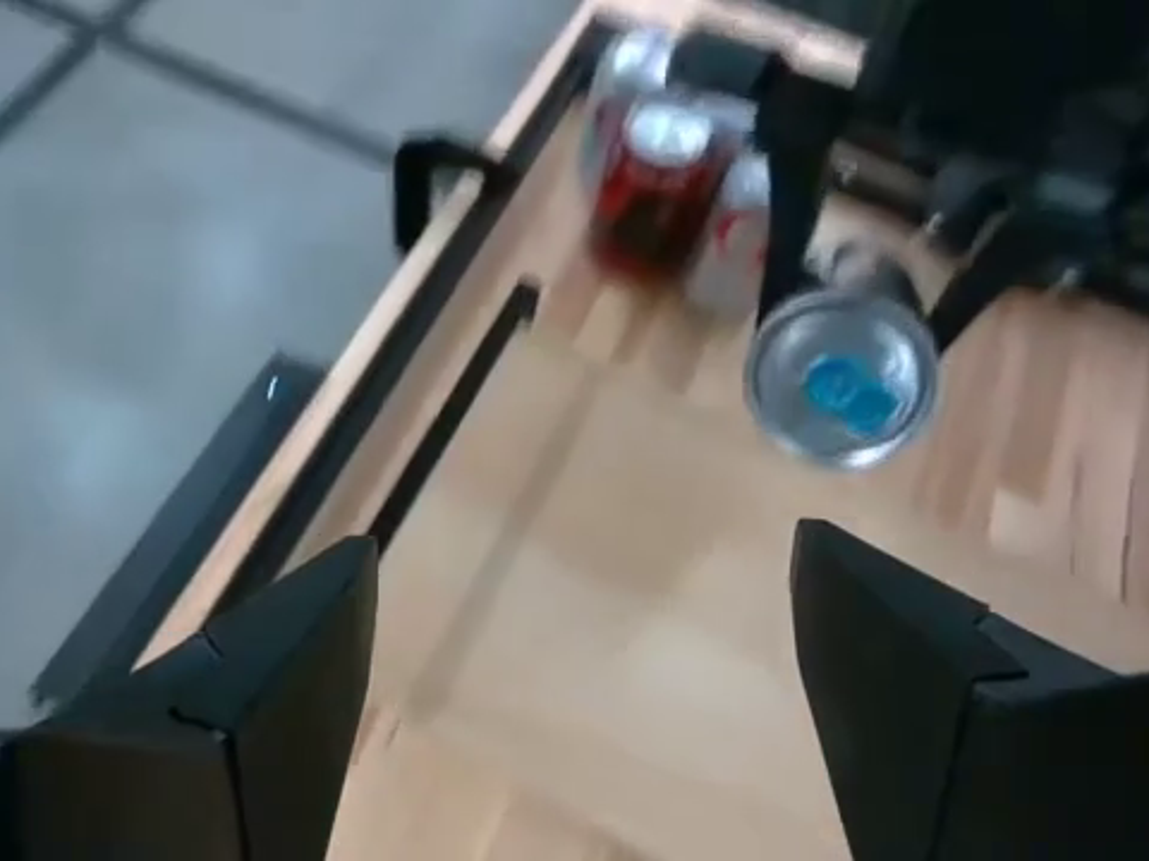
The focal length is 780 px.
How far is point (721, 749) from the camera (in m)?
0.315
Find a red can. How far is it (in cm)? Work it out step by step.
Pixel: (669, 163)
Edges: (603, 171), (711, 210)
Size in pixels = sqrt((711 - 603)^2 + (210 - 171)^2) = 115 px
Real size ≈ 7.7 cm
Depth = focal length * real size / size in pixels = 780 * 7.7 / 115 = 52.2 cm
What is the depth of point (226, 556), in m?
0.478
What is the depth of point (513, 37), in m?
1.961
